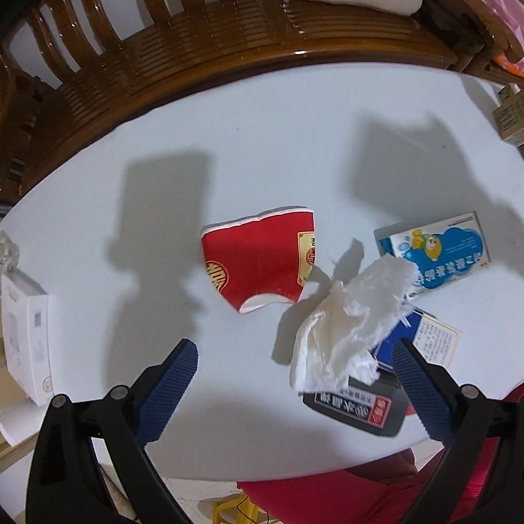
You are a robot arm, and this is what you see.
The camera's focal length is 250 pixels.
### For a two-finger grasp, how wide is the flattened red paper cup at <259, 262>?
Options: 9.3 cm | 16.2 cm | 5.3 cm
9.3 cm

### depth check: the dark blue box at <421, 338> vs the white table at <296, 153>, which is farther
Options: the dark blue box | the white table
the white table

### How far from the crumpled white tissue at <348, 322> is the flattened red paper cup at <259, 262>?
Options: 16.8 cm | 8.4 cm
8.4 cm

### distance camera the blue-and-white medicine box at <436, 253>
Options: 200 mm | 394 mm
200 mm

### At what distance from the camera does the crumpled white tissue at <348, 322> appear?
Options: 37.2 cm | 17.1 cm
17.1 cm

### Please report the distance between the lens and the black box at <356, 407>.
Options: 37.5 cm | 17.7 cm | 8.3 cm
17.7 cm

